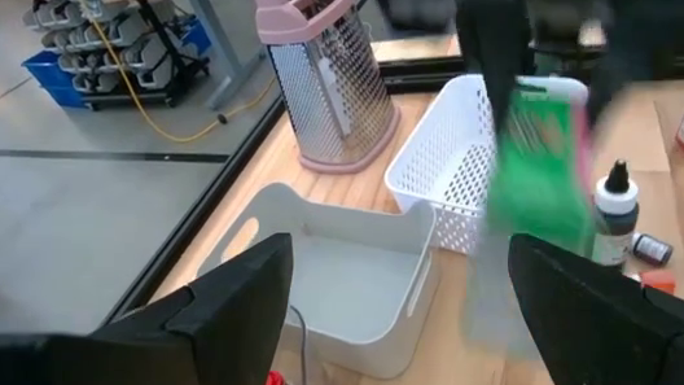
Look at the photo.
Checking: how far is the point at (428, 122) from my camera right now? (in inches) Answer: 17.4 inches
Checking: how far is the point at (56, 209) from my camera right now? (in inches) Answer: 96.5 inches
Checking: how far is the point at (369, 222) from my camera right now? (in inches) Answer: 16.8 inches
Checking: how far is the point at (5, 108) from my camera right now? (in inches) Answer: 154.9 inches
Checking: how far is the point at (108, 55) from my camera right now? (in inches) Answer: 113.5 inches
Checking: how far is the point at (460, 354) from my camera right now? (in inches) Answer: 13.4 inches
